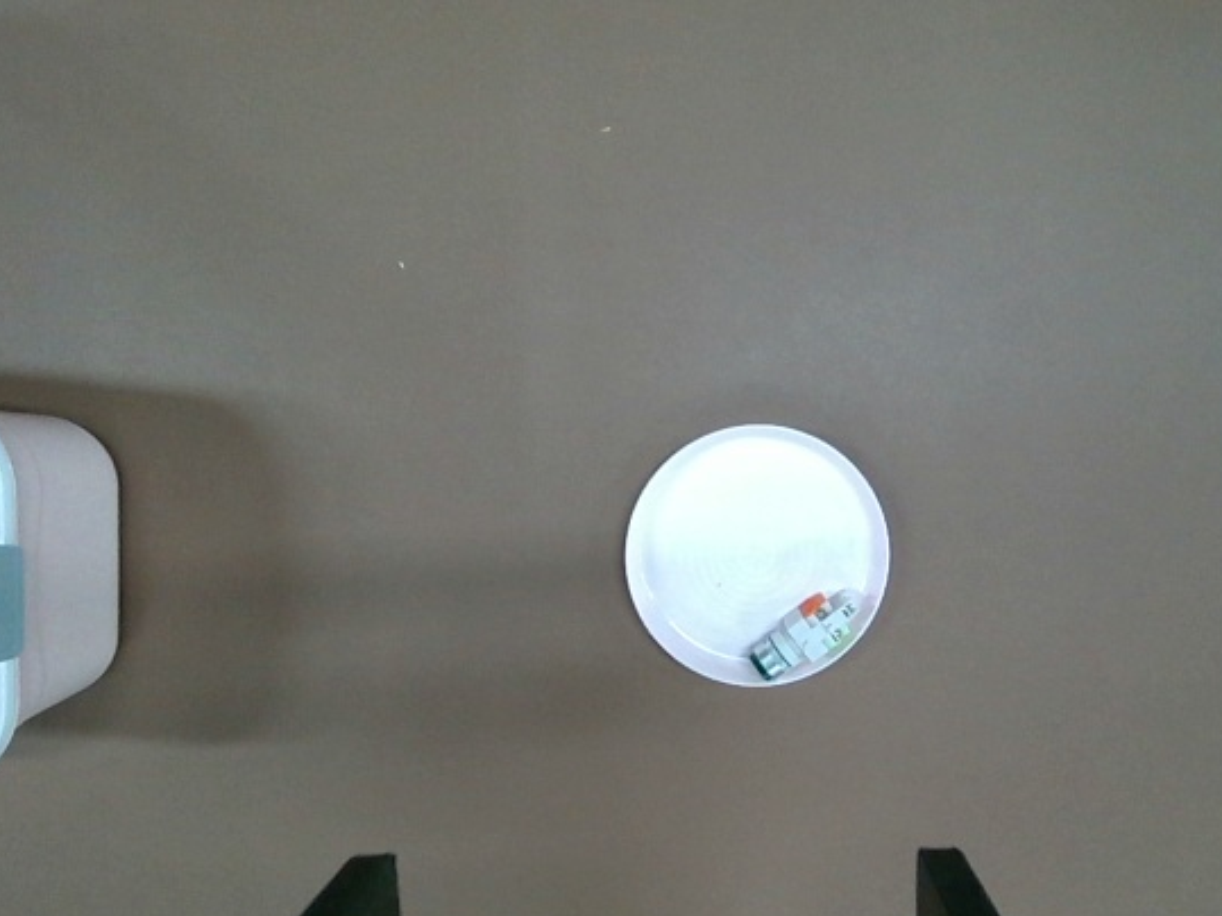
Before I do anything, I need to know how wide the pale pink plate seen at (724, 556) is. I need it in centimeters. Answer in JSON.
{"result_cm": 18.5}

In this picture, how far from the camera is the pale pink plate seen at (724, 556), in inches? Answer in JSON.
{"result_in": 24.7}

